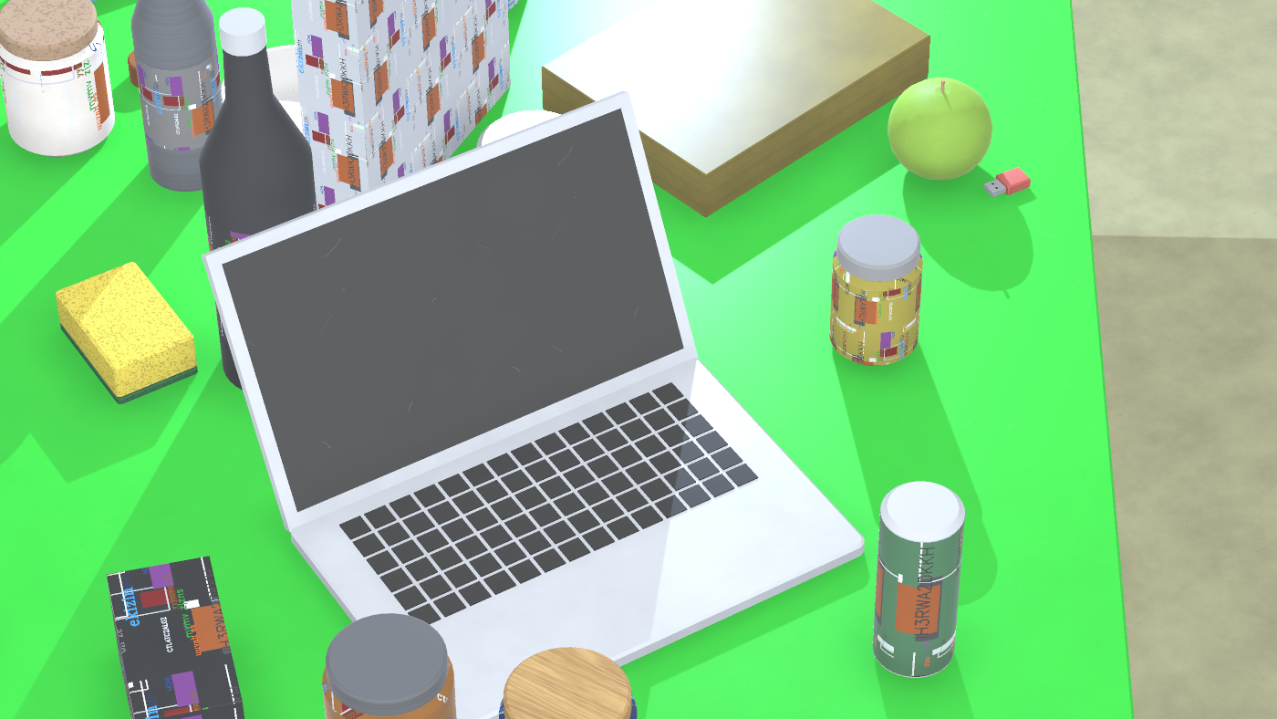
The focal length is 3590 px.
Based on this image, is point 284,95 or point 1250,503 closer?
point 284,95

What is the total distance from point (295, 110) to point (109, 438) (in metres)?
0.37

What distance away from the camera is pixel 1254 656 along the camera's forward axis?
342.6 centimetres

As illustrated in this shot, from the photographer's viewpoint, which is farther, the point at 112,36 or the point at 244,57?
the point at 112,36

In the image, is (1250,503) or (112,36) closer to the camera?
(112,36)

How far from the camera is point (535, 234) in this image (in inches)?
96.44

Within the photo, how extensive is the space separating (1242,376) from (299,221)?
5.230 feet

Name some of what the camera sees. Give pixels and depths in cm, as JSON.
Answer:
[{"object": "sponge", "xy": [127, 332], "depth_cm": 251.2}, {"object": "can", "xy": [918, 578], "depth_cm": 225.1}]

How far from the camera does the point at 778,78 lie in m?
2.71

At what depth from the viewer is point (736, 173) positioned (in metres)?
2.65

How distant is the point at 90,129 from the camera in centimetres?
269.8

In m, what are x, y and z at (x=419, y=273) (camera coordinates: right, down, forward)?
(-0.148, -0.058, 2.414)

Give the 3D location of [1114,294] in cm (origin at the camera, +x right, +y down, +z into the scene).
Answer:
(50.5, -6.9, 380.6)

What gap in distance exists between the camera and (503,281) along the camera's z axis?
96.23 inches

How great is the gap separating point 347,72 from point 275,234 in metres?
0.21

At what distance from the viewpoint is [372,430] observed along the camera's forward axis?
2.42 m

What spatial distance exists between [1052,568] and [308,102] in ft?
2.07

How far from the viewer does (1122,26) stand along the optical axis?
13.598ft
